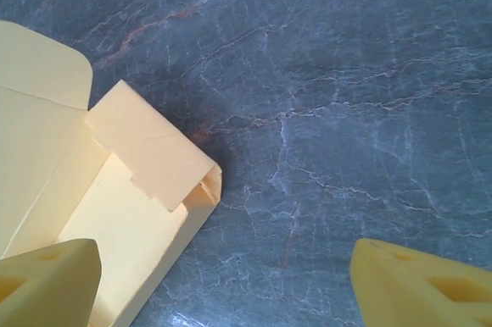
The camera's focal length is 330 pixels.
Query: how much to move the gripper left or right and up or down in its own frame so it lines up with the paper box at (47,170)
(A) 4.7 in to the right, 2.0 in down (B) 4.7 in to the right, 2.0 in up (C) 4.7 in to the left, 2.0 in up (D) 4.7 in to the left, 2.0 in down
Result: D
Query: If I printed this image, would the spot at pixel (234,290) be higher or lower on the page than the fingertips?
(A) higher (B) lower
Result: B
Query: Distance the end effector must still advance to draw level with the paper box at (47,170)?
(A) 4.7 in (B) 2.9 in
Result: A
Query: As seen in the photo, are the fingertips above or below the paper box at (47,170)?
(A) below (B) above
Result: A
